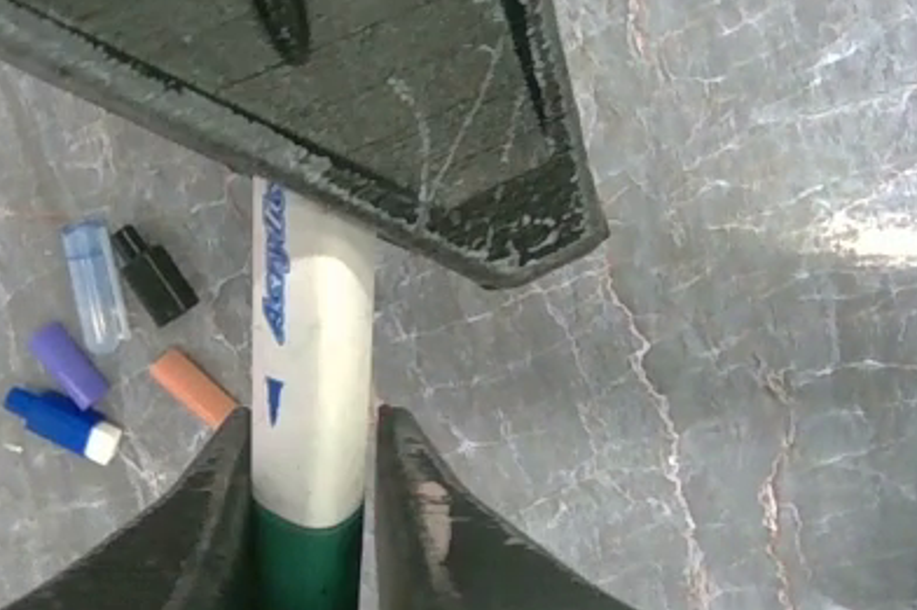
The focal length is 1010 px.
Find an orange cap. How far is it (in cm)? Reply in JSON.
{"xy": [183, 379], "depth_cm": 32.7}
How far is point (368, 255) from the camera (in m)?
0.103
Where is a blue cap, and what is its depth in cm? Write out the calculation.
Pixel: (59, 421)
Edge pixels: (7, 393), (115, 448)
Size in pixels = √((115 - 7)² + (448 - 393)²) = 121 px
Actual size ≈ 4.3 cm
Depth = focal length · actual size / size in pixels = 1010 · 4.3 / 121 = 35.9 cm
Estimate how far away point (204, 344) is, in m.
0.333
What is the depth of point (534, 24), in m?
0.091
